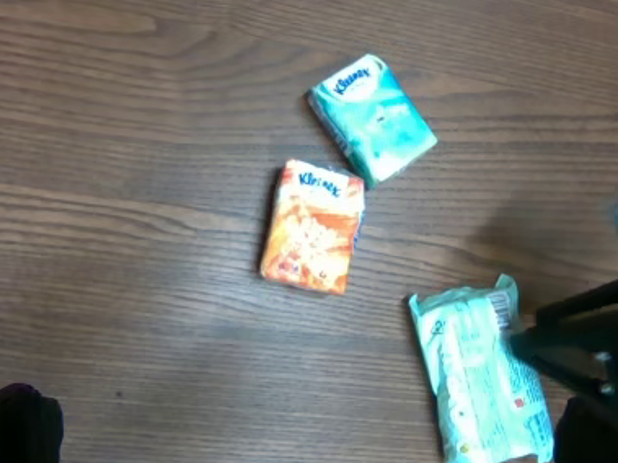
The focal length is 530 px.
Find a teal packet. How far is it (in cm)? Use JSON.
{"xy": [491, 408], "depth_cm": 33.9}
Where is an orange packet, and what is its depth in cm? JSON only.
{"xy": [318, 211], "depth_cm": 31.9}
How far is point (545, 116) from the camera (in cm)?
40.2
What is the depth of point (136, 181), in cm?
32.7
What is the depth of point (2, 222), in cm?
30.7
